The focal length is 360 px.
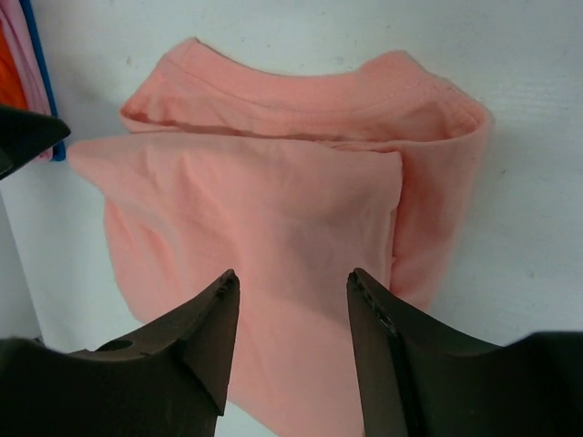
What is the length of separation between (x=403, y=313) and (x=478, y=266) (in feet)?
0.289

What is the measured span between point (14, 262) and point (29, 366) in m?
0.894

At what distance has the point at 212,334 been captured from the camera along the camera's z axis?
9.7 cm

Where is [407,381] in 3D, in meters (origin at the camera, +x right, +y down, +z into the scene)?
(0.022, 0.031, 0.069)

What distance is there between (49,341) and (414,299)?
0.751 metres

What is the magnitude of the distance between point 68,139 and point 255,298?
311 mm

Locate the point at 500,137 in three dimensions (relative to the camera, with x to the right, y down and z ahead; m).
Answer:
(0.083, -0.034, 0.144)

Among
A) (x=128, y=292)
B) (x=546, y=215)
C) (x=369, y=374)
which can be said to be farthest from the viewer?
(x=128, y=292)

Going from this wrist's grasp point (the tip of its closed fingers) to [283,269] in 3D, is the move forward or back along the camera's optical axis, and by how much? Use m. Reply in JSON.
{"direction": "forward", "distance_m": 0.047}

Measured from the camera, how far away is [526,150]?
0.459ft

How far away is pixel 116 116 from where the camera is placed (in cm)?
31.3

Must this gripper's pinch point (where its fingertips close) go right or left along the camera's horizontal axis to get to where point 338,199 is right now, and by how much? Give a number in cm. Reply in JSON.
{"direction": "right", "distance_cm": 2.2}

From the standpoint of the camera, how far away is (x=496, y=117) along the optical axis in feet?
0.469

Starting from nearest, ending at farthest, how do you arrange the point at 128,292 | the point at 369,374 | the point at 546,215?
the point at 369,374 < the point at 546,215 < the point at 128,292

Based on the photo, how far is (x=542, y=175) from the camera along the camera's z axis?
0.139m

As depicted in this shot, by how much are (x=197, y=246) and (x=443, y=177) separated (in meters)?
0.150

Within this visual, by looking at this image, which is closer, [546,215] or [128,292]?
[546,215]

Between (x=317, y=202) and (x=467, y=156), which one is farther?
(x=317, y=202)

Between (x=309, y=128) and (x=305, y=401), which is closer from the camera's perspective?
(x=309, y=128)

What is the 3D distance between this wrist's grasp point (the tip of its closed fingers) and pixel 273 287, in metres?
0.057

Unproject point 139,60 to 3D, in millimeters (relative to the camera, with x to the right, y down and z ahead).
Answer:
(-120, -123, 272)

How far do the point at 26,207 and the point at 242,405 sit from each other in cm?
48.4

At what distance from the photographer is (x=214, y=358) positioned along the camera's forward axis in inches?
3.91

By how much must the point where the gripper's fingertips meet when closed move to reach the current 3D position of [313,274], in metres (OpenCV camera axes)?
(0.011, 0.005, 0.039)

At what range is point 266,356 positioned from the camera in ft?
0.735

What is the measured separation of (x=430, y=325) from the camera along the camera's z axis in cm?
8.6

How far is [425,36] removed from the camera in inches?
5.92
